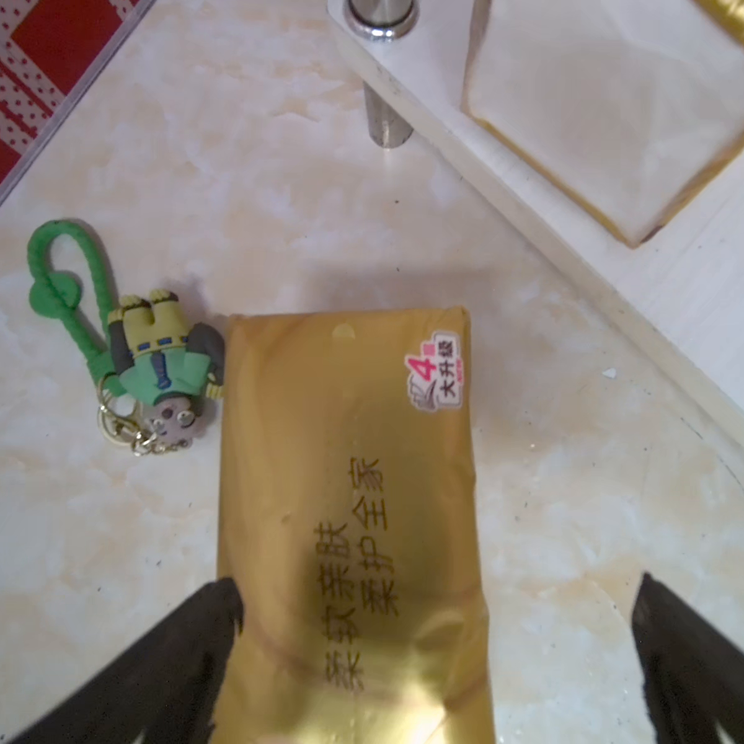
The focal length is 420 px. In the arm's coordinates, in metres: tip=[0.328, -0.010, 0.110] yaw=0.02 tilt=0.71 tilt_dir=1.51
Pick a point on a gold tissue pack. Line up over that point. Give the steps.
Gold tissue pack: at (349, 556)
Where the gripper would land: (421, 576)
Error right in the image ≈ -0.020 m
Error up in the image ≈ 0.005 m
Image right, in the arm's axes = (cos(yaw), sin(yaw)) = (cos(0.02), sin(0.02)) = (1.000, 0.020)
Image up, in the arm's axes = (-sin(yaw), cos(yaw)) = (-0.020, 1.000)
Move = error right * image right + error up * image up = -0.020 * (1.000, 0.020) + 0.005 * (-0.020, 1.000) = (-0.020, 0.005) m
Target = tip + move = (0.328, -0.010) + (-0.020, 0.005) = (0.308, -0.005) m
Length of the move = sqrt((-0.020)^2 + 0.005^2) = 0.021 m
Lined up to begin with (within 0.02 m)? 0.021 >= 0.02, so no
